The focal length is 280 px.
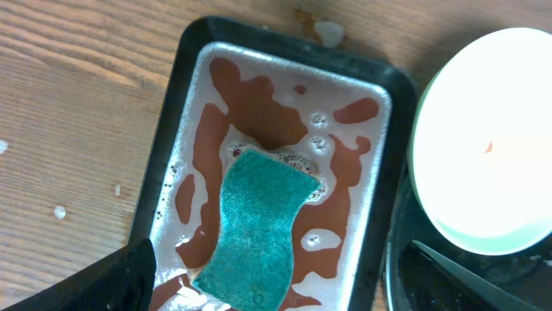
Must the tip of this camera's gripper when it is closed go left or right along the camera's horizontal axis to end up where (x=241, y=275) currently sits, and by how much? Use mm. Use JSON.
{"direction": "left", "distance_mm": 27}

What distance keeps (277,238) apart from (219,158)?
0.081 m

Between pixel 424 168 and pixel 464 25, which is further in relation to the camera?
pixel 464 25

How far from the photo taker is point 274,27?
10.07 inches

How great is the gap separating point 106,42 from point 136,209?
147mm

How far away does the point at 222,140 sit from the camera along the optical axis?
0.238 m

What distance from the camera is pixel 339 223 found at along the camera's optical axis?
244 millimetres

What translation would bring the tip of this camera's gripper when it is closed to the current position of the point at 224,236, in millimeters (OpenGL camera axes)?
(-42, -29, -124)

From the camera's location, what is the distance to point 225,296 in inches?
8.24

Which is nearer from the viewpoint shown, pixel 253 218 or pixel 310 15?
pixel 253 218

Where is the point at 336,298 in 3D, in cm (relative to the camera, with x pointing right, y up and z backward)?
(5.0, -12.3, -24.1)

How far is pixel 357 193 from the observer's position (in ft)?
0.811

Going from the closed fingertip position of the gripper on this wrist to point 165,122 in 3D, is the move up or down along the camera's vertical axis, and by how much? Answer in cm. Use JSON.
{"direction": "up", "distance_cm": 6.0}

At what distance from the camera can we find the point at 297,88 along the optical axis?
246mm

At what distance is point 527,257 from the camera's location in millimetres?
266

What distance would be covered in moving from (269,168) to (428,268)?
15.0 centimetres

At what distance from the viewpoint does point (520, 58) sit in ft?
0.765

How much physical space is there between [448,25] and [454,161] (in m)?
0.138

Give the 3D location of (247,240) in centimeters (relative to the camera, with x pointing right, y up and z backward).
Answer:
(-2.4, -6.5, -21.5)

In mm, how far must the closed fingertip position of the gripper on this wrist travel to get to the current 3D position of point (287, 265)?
138

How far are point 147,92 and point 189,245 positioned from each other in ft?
0.444

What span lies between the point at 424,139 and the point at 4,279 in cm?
35.5

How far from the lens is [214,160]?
236 millimetres

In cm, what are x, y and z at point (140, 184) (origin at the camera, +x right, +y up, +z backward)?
(-11.8, -2.4, -23.7)
